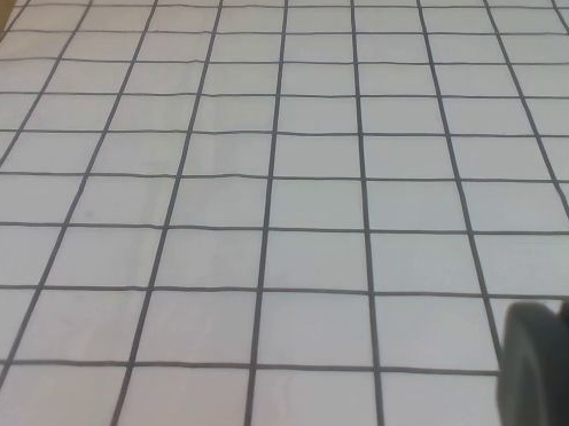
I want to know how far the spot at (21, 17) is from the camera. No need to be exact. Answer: 50cm
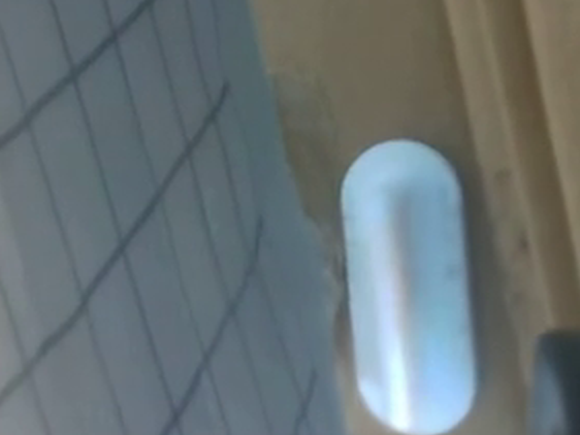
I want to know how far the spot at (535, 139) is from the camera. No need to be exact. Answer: 15cm
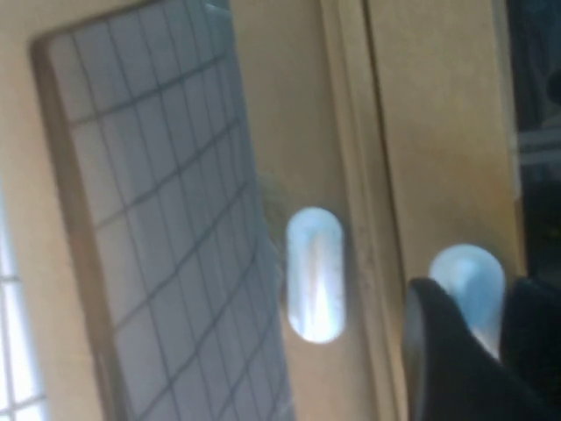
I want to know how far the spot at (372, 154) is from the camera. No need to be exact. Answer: 14cm
